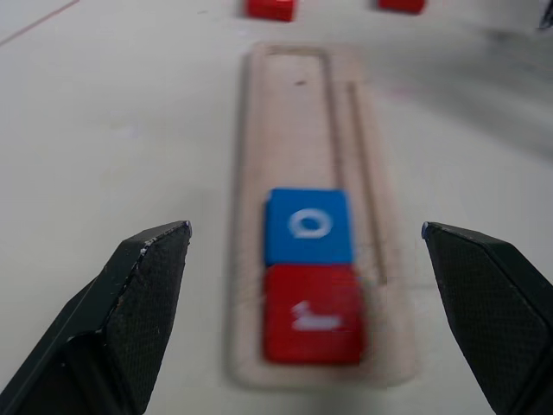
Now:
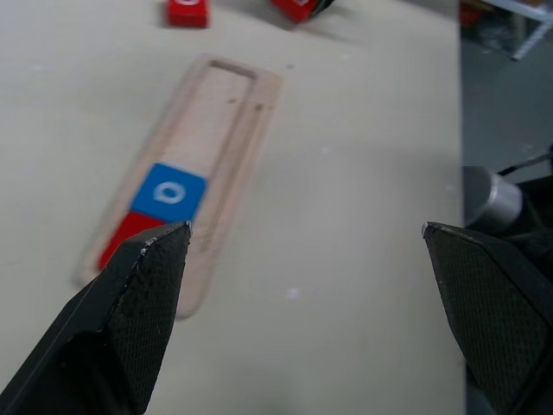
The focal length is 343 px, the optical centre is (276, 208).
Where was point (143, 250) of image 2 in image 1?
on the gripper
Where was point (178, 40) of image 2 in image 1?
[391, 17]
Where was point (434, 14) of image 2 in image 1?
out of view
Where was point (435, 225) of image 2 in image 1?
on the gripper
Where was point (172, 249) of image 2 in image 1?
on the gripper
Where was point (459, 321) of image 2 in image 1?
on the gripper
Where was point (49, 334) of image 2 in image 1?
on the gripper
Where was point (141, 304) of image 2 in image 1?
on the gripper
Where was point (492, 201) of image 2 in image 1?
out of view
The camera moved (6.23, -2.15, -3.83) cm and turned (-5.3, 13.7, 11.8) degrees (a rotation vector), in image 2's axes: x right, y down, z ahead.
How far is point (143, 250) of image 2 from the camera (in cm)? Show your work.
Match in image 1: it moves with the camera, so can't triangulate
Depth by eye ≈ 7.2 cm
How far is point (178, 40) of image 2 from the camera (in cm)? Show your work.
Match in image 1: (391, 17)
Lens distortion: small
Corrected for the turn = (391, 17) rotated by (5.3, -13.7, -11.8) degrees = (265, -31)
Parallax in x = 265 − 178 = 87 px
Pixels from centre = 265 − 276 = -11 px
Depth = (focal length × move right − pixels from centre × move ahead) / parallax = (343 × 6.23 − (-11) × (-3.83)) / 87 = (2136.89 − 42.13) / 87 = 2094.76 / 87 = 24.1 cm
